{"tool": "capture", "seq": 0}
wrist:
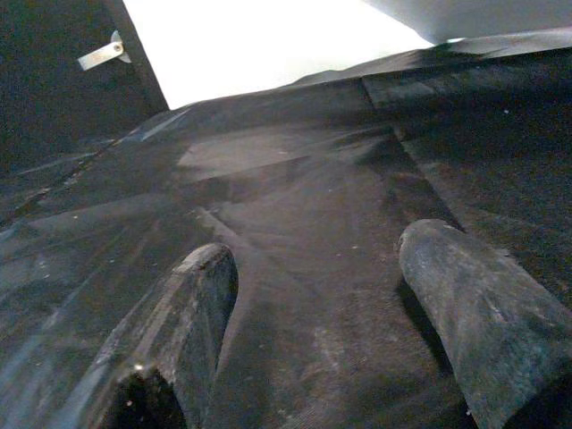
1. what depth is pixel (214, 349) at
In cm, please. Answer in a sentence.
In camera coordinates, pixel (214, 349) has a depth of 8.4 cm.
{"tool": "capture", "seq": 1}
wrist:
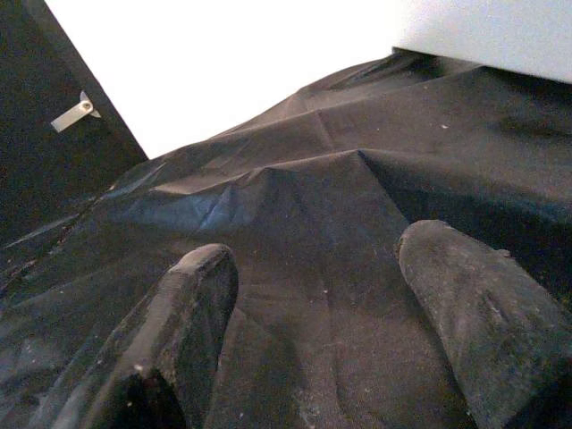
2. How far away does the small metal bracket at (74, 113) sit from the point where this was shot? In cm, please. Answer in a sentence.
Along the camera's viewing axis, the small metal bracket at (74, 113) is 69.8 cm out.
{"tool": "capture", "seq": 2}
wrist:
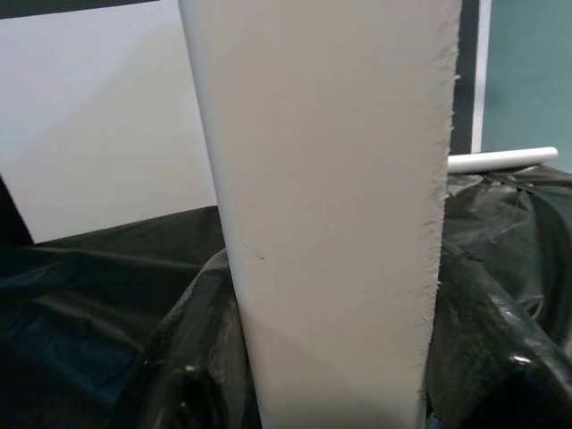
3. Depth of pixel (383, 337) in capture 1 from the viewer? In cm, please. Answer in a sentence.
From the lens, pixel (383, 337) in capture 1 is about 11.3 cm away.
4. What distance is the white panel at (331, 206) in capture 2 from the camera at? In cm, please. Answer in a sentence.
In camera coordinates, the white panel at (331, 206) in capture 2 has a depth of 6.0 cm.
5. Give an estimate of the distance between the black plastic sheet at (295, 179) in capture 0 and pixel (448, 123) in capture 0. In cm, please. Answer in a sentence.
The direct distance between the black plastic sheet at (295, 179) in capture 0 and pixel (448, 123) in capture 0 works out to 11.6 cm.
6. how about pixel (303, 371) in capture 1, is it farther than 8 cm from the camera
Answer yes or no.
Yes
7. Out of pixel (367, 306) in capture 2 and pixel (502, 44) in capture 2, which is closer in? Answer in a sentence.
Of pixel (367, 306) in capture 2 and pixel (502, 44) in capture 2, the camera is closer to pixel (367, 306) in capture 2.
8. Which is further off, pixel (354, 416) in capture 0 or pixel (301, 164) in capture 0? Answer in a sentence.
Of pixel (354, 416) in capture 0 and pixel (301, 164) in capture 0, the more remote from the camera is pixel (301, 164) in capture 0.
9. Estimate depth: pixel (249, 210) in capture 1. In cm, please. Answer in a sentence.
Judging by eye, pixel (249, 210) in capture 1 is 18.9 cm from the camera.
